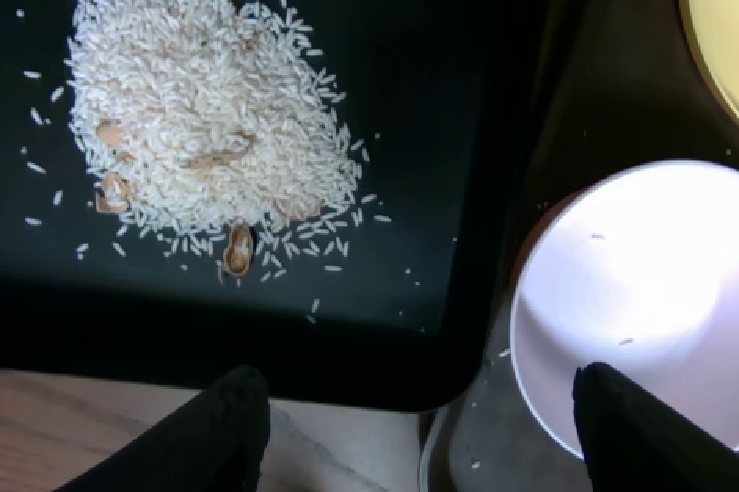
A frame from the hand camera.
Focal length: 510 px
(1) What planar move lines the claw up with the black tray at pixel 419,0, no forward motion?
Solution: Right: 0.1 centimeters / up: 5.8 centimeters.
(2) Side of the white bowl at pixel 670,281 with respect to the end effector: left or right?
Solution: Right.
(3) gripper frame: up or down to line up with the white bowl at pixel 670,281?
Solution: Down.
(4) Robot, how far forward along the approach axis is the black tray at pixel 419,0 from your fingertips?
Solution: 15.2 centimeters.
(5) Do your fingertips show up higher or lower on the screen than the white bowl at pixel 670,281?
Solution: Lower.
